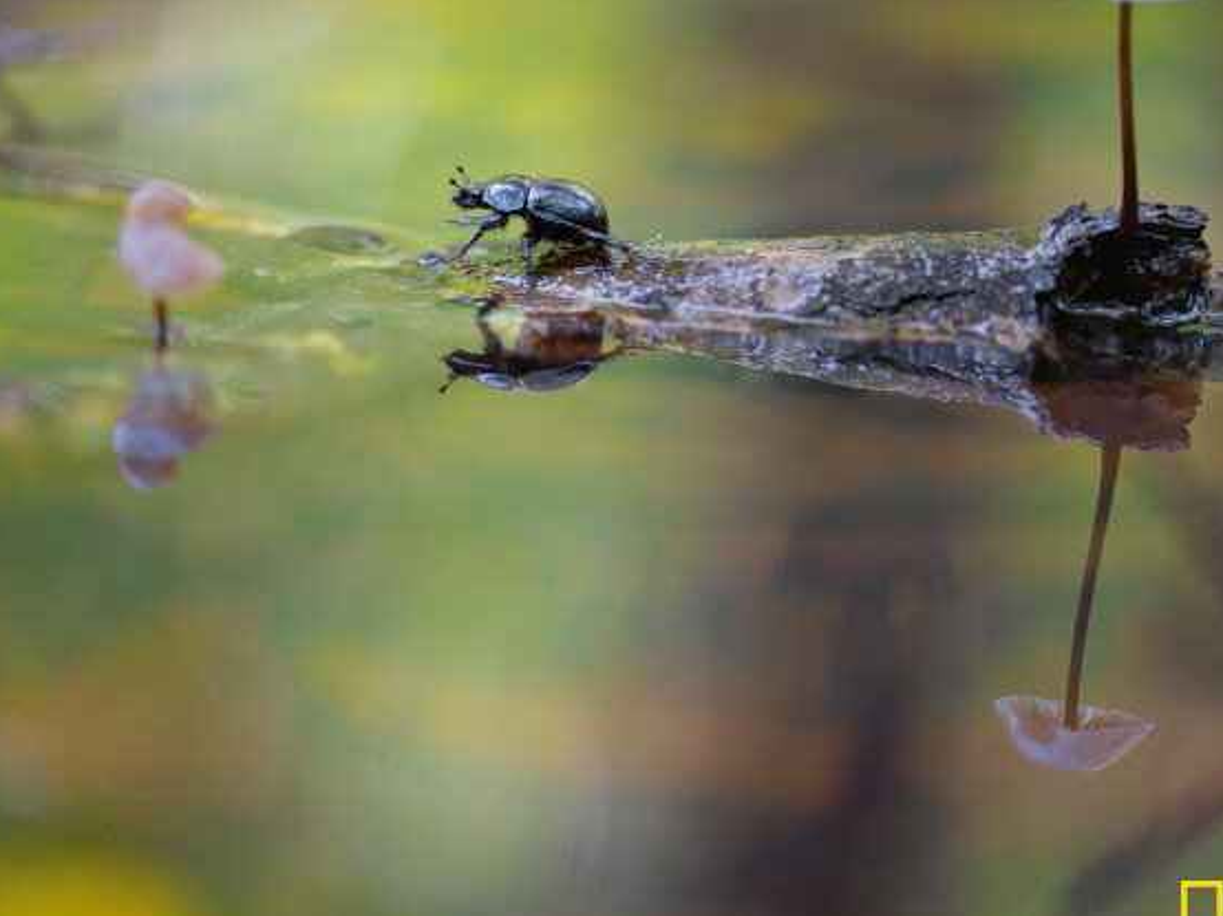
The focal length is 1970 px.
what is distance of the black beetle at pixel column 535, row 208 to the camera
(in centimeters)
20.7 cm
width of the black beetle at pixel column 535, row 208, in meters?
0.010 m
